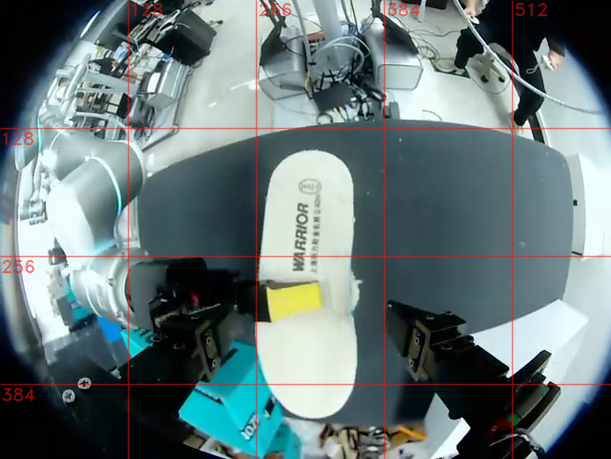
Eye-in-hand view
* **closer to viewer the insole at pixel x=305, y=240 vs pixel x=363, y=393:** The insole at pixel x=305, y=240.
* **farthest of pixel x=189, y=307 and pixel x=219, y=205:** Pixel x=219, y=205.
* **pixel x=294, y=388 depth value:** 15 centimetres.
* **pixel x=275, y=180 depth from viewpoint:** 15 centimetres.
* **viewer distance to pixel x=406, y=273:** 28 centimetres.
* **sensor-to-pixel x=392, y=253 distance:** 28 centimetres.
